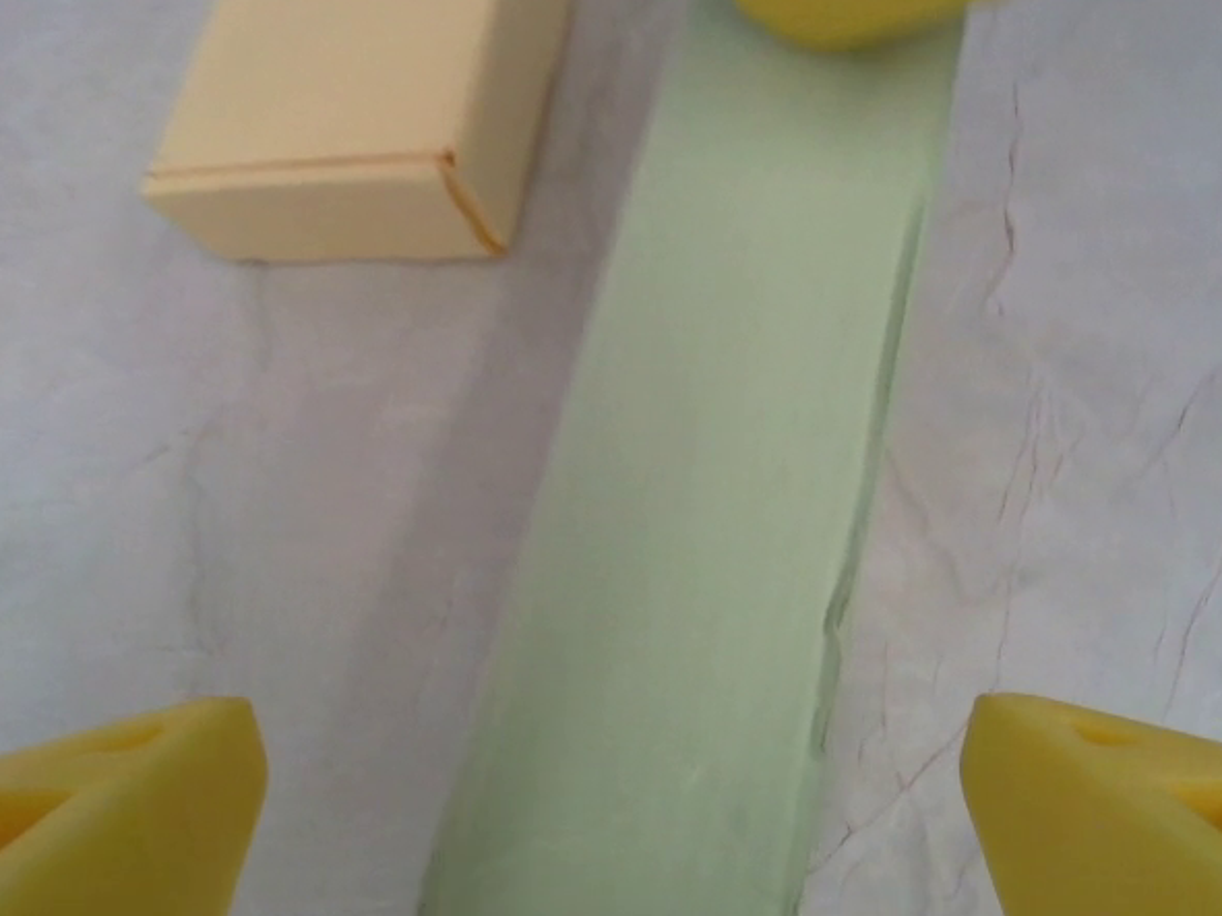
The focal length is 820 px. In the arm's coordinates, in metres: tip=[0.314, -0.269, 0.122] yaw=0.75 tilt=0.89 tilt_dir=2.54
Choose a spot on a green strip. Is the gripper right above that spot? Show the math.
Green strip: pixel (642, 778)
Going straight down, the gripper lands at: (611, 742)
Offset right in the picture: about 0.004 m
Offset up in the picture: about -0.003 m
Picture right, in the arm's axes = (cos(yaw), sin(yaw)) = (cos(0.75), sin(0.75)) = (0.732, 0.682)
Picture up, in the arm's axes = (-sin(yaw), cos(yaw)) = (-0.682, 0.732)
Move = offset right * picture right + offset up * picture up = 0.004 * (0.732, 0.682) + (-0.003) * (-0.682, 0.732) = (0.005, 0.001) m
Goal = tip + move = (0.314, -0.269) + (0.005, 0.001) = (0.319, -0.268) m
Length of the move = sqrt(0.005^2 + 0.001^2) = 0.005 m
Lined up (within 0.02 m)? 0.005 < 0.02, so yes
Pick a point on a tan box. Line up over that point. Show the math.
Tan box: pixel (356, 120)
Going straight down, the gripper lands at: (611, 742)
Offset right in the picture: about -0.082 m
Offset up in the picture: about 0.160 m
Picture right, in the arm's axes = (cos(yaw), sin(yaw)) = (cos(0.75), sin(0.75)) = (0.732, 0.682)
Picture up, in the arm's axes = (-sin(yaw), cos(yaw)) = (-0.682, 0.732)
Move = offset right * picture right + offset up * picture up = -0.082 * (0.732, 0.682) + 0.160 * (-0.682, 0.732) = (-0.169, 0.061) m
Goal = tip + move = (0.314, -0.269) + (-0.169, 0.061) = (0.145, -0.208) m
Length of the move = sqrt((-0.169)^2 + 0.061^2) = 0.180 m
Already lined up (within 0.02 m)? 0.180 >= 0.02, so no
